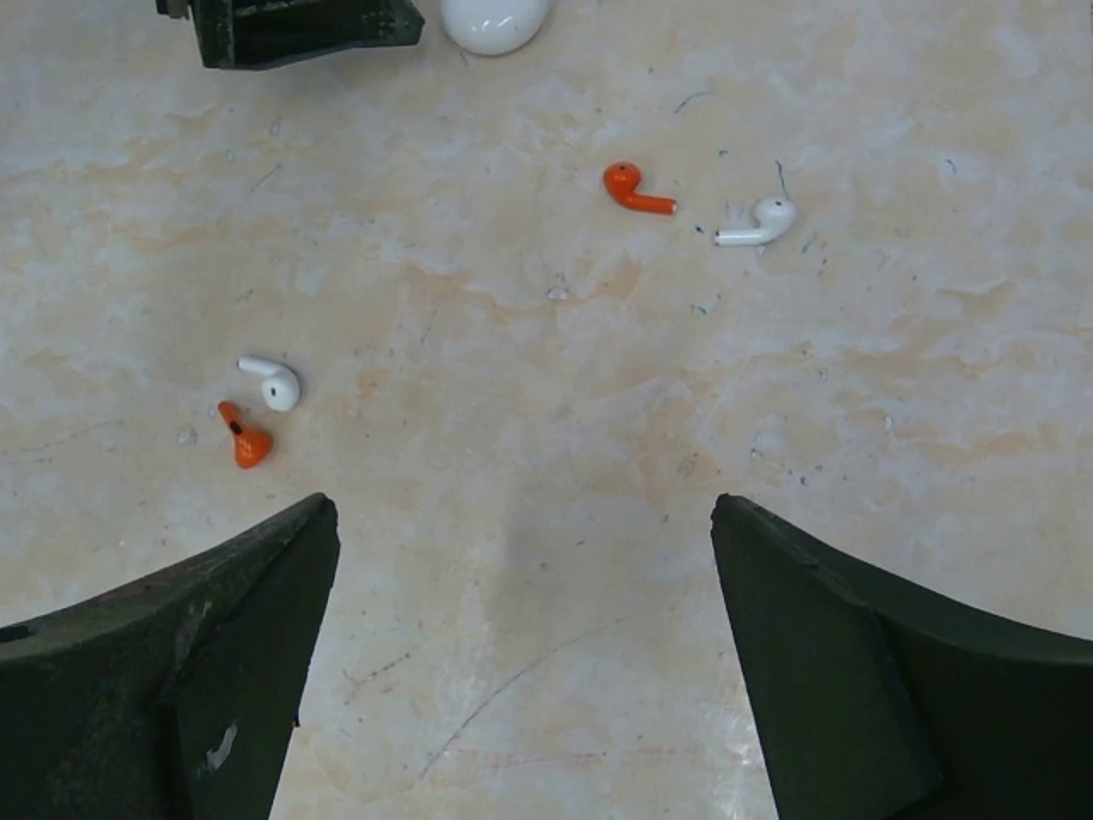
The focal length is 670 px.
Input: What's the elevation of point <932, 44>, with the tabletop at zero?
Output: Approx. 0.0 cm
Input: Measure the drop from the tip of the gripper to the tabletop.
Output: Approx. 11.7 cm
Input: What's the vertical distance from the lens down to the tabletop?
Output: Approx. 26.6 cm
